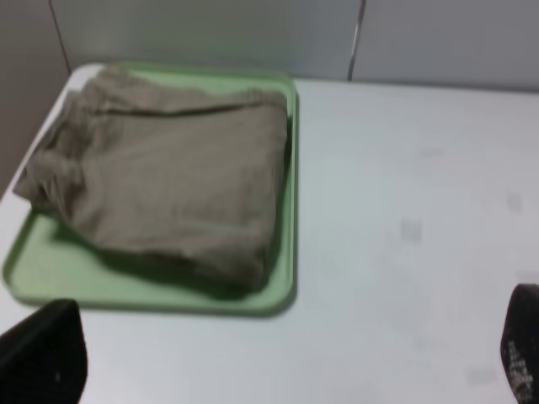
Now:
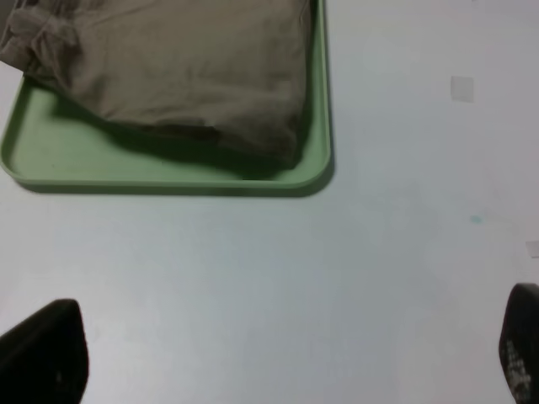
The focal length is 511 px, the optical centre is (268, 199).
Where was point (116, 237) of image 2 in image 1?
[95, 353]
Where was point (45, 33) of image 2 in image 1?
[55, 176]
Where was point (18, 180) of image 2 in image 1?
[15, 296]
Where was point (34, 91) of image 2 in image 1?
[40, 217]
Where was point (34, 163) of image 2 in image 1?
[31, 281]
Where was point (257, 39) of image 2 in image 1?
[234, 183]
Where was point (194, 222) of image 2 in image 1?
[167, 341]
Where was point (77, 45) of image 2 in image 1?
[82, 183]
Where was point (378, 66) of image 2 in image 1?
[339, 207]
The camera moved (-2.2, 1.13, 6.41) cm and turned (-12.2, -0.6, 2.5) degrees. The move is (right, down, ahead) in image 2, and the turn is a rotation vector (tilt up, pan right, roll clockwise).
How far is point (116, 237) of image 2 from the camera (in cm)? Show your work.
Match in image 1: (95, 353)
Lens distortion: small
With the camera's turn undone = (95, 353) rotated by (12.2, 0.6, -2.5) degrees = (112, 246)
Shift in y = 246 - 237 = 9 px, too small to triangulate
Depth by eye ≈ 38.4 cm
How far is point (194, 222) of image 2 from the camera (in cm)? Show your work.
Match in image 1: (167, 341)
Lens distortion: small
With the camera's turn undone = (167, 341) rotated by (12.2, 0.6, -2.5) degrees = (180, 233)
Shift in x = 180 - 194 = -14 px
Pixels from centre = 180 - 268 = -88 px
Depth = (focal length · move right - pixels from centre · move ahead) / shift = (511 · (-2.2) - (-88) · 6.41) / (-14) = (-1124.2 - (-564.08)) / (-14) = -560.12 / (-14) = 40.0 cm
